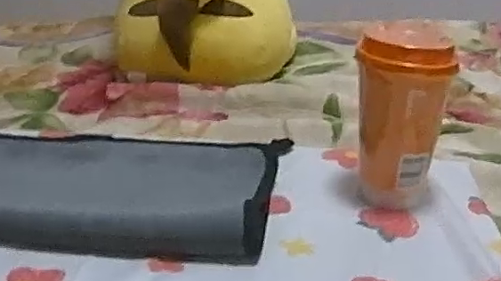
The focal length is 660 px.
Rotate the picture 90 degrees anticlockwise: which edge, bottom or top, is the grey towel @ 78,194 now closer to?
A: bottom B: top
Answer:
A
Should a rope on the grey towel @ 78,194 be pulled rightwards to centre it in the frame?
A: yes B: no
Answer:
A
